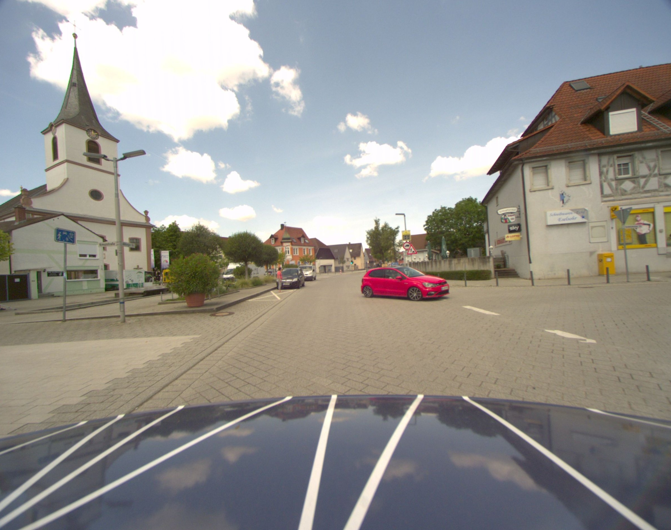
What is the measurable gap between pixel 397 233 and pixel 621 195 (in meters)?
13.4

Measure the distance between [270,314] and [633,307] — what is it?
433 inches

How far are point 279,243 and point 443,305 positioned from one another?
5816 centimetres

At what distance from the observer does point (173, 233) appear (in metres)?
50.7

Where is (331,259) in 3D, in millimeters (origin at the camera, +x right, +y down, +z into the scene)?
(-1304, -1544, 75484)

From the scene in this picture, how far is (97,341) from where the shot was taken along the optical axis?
6389mm

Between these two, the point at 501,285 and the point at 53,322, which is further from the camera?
the point at 501,285

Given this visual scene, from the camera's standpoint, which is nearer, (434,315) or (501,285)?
(434,315)

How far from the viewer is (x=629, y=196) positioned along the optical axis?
1459cm

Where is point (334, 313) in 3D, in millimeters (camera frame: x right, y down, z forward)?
(-48, 1695, 8800)

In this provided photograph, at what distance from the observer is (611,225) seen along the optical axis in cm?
1464

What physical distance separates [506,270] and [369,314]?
1574cm

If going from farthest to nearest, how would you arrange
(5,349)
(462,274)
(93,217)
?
(93,217), (462,274), (5,349)

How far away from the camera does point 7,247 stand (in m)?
13.3

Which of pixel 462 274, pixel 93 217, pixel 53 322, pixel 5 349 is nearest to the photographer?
pixel 5 349

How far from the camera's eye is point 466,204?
58.7 meters

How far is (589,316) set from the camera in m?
6.56

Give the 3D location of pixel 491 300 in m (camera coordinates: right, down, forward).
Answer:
(5.92, 1.38, 9.71)

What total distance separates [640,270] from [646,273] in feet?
13.5

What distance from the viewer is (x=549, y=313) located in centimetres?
705

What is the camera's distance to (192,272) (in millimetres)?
9090

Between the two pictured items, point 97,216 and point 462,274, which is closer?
point 462,274

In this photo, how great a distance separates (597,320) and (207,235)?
1574 centimetres
